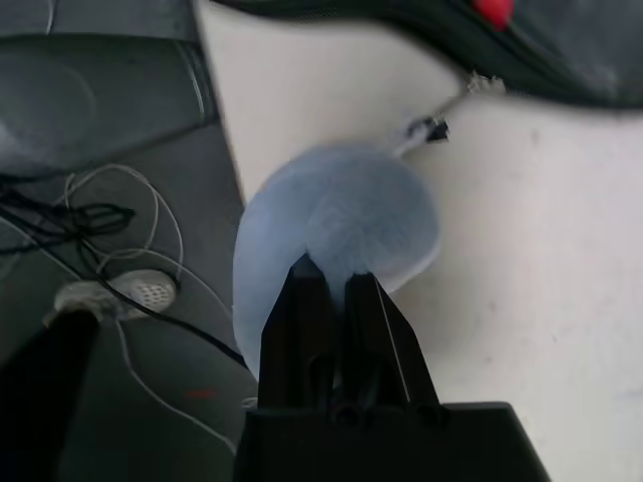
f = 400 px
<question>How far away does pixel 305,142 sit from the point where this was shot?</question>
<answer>about 8.6 inches</answer>
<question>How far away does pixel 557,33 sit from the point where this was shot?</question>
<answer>about 7.1 inches</answer>
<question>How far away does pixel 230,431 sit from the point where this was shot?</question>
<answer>about 48.2 inches</answer>
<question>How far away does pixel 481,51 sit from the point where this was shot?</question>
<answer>about 7.4 inches</answer>
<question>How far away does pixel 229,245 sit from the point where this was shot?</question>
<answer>about 41.3 inches</answer>
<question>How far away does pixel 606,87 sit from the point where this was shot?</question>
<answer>about 7.5 inches</answer>
